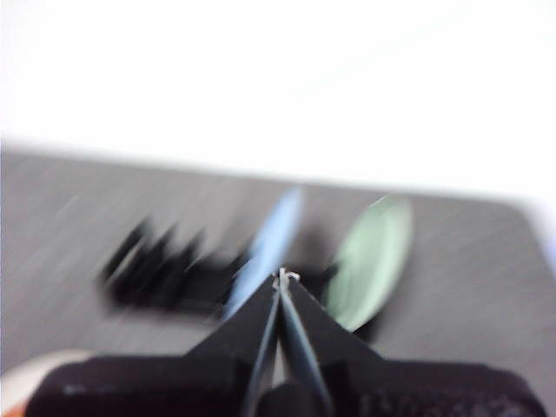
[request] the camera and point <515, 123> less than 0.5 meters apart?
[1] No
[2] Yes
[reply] [1] No
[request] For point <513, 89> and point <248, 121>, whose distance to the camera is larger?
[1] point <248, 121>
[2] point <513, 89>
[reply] [1] point <248, 121>
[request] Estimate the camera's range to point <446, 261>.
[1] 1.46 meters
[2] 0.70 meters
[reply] [2] 0.70 meters
